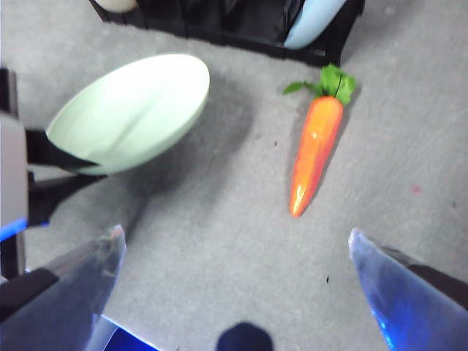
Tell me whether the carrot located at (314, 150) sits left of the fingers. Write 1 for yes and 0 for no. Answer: 0
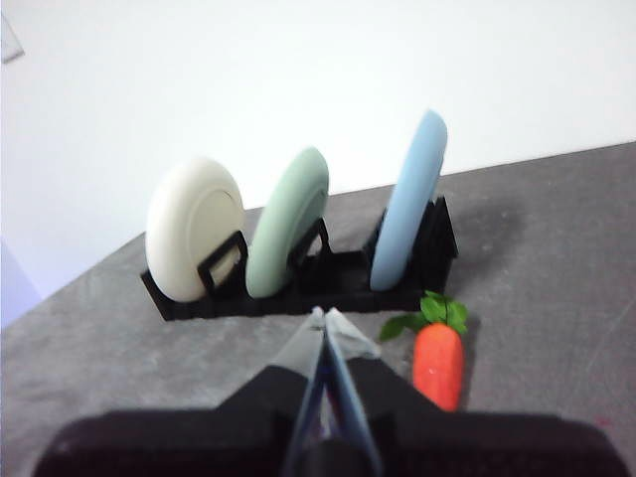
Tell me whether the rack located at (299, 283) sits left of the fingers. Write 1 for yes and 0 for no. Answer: 1
